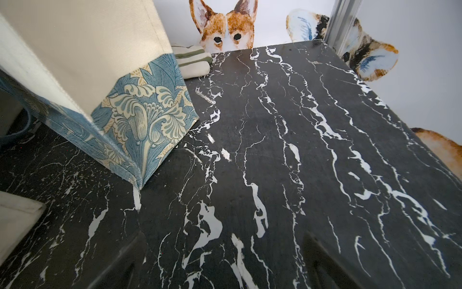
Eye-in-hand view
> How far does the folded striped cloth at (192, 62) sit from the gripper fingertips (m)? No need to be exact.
0.33 metres
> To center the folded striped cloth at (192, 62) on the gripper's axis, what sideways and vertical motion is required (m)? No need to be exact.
left by 0.07 metres, up by 0.08 metres
